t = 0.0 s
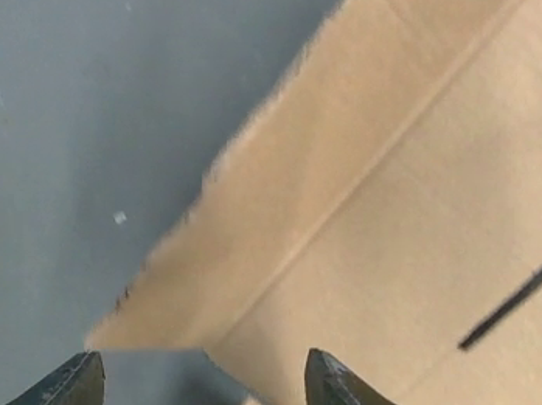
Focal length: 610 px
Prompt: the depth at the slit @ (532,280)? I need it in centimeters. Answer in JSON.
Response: {"estimate_cm": 19.1}

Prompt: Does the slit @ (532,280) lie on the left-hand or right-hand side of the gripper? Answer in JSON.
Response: {"estimate": "right"}

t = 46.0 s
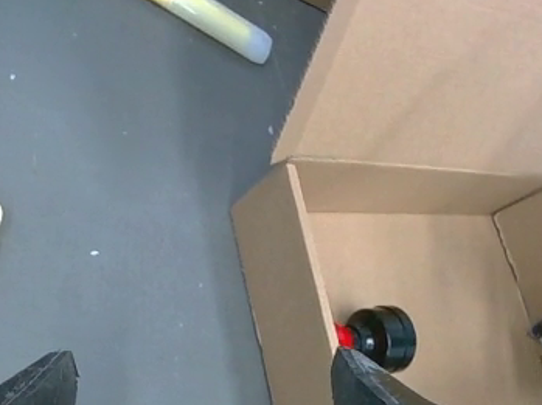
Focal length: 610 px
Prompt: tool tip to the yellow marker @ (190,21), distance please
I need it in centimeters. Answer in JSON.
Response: {"estimate_cm": 31.2}

